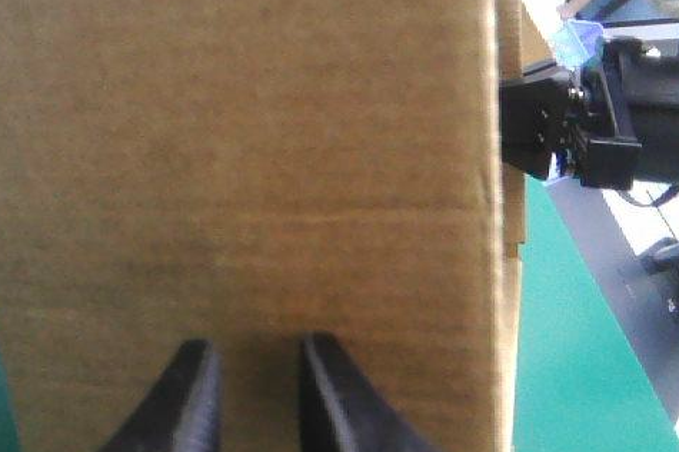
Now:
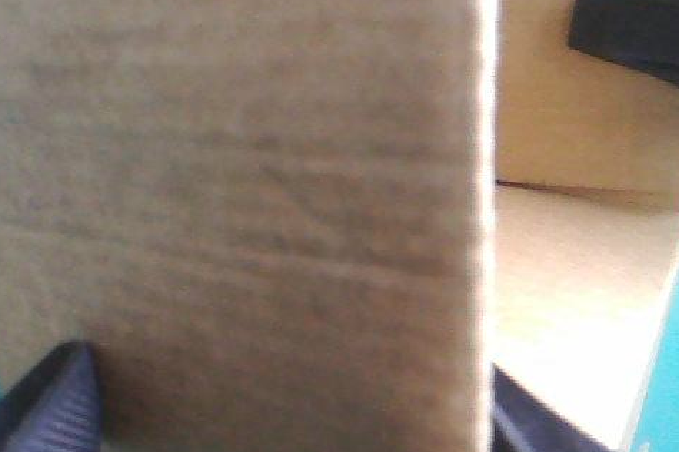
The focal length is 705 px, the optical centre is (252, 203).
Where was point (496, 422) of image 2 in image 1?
moved
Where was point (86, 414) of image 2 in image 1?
on the gripper
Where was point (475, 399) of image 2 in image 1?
moved
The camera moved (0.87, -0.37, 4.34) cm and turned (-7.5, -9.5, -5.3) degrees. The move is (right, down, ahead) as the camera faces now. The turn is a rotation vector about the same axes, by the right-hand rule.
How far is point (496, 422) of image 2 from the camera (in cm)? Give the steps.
In image 1: it moved, so can't triangulate
Estimated depth ≈ 8.7 cm
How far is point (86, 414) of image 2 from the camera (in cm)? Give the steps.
In image 1: it moves with the camera, so can't triangulate
Estimated depth ≈ 10.7 cm
